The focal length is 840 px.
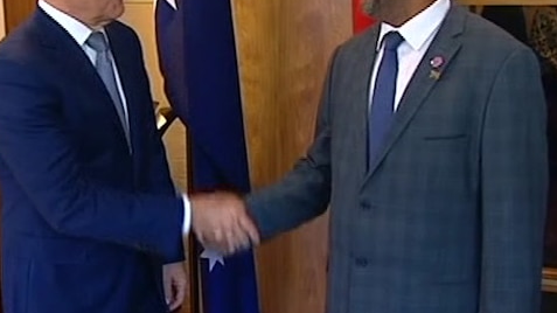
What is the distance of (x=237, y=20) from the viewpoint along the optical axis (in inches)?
98.7

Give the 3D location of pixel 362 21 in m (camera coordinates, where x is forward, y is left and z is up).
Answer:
(2.20, -0.22, 0.35)

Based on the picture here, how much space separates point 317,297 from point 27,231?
110 centimetres

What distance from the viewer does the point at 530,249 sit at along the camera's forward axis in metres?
1.53

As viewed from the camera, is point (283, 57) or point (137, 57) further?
point (283, 57)

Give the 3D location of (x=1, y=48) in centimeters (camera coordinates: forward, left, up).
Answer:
(169, 56, 22)

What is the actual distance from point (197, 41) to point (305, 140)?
576mm

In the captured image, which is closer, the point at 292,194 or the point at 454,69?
the point at 454,69

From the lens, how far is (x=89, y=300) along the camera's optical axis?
1.77 metres

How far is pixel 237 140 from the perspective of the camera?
2.21 metres

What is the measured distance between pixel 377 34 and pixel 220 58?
560 mm

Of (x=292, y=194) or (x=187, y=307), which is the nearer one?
(x=292, y=194)

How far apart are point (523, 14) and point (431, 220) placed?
3.28 ft

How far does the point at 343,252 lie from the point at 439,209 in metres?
0.24

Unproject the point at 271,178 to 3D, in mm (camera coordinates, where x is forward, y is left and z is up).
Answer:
(2576, 22, -66)

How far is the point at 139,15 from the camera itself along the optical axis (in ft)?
9.44

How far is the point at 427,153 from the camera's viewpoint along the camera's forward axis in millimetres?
1540

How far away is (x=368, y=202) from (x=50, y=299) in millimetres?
694

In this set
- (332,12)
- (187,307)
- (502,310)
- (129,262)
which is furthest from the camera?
(187,307)

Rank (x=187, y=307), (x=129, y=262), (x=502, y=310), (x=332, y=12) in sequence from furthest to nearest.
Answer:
1. (x=187, y=307)
2. (x=332, y=12)
3. (x=129, y=262)
4. (x=502, y=310)

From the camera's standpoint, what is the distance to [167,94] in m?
2.14

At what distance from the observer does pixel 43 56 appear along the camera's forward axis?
167 centimetres

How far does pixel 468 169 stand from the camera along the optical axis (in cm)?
154
